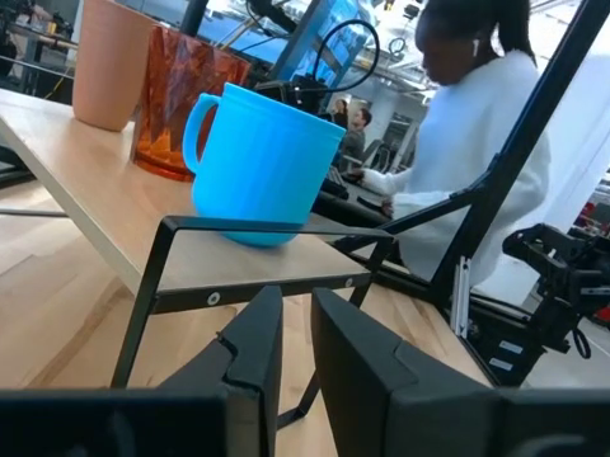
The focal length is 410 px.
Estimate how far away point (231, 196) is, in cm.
26.5
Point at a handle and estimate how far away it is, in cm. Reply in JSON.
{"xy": [207, 100], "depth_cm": 30.9}
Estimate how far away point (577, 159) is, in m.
3.67
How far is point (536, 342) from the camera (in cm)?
80.6
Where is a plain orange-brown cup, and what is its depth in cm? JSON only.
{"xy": [113, 37], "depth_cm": 40.4}
